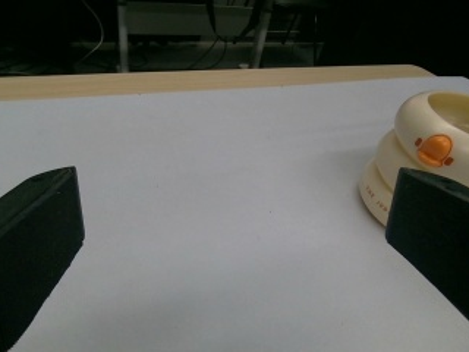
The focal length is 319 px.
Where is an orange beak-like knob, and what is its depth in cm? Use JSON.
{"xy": [434, 149], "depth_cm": 21.2}
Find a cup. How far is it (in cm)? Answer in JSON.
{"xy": [466, 157], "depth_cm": 20.5}
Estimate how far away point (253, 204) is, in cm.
27.4
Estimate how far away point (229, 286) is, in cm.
21.5
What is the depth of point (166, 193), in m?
0.27
